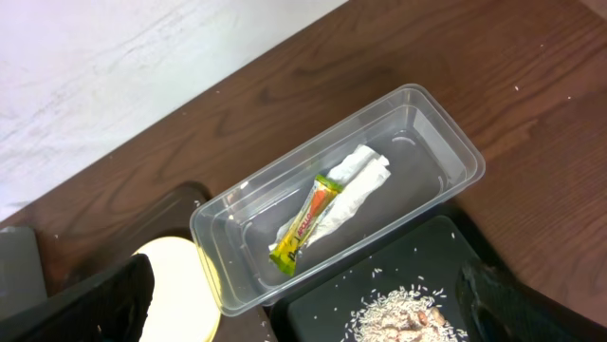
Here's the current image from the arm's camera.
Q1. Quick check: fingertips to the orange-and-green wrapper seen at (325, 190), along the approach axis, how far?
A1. 11.9 inches

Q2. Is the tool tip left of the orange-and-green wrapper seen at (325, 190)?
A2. yes

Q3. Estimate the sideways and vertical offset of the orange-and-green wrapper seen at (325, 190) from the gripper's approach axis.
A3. 1.3 inches right and 5.1 inches down

